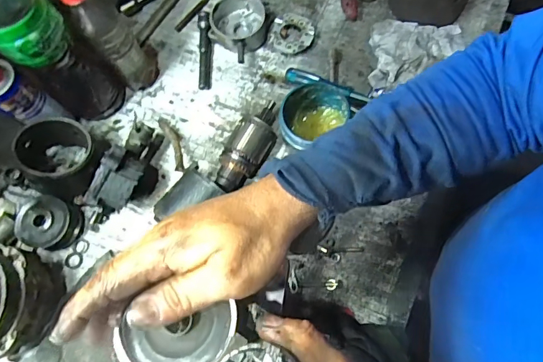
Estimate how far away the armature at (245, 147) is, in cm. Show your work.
Endpoints: (275, 104), (219, 188)
Real size ≈ 13.9 cm
Size in the image = sqrt((275 - 219)^2 + (188 - 104)^2) = 101 px
Focal length ≈ 410 px
Distance = focal length * real size / size in the image = 410 * 13.9 / 101 = 56.4 cm
